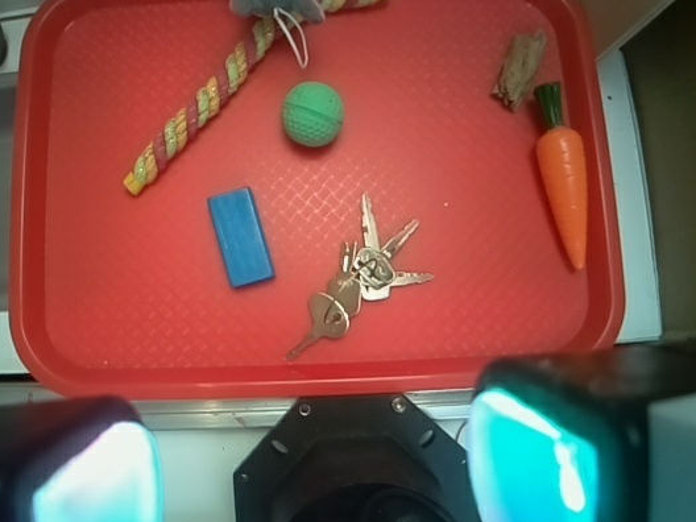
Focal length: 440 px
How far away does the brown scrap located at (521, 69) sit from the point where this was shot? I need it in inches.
12.6 inches from the camera.

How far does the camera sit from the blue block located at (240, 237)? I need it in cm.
I'd say 29.9 centimetres.

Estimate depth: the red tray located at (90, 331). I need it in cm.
Somewhere near 29.3 centimetres.

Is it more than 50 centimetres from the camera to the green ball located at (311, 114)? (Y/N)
N

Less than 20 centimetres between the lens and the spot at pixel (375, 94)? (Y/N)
N

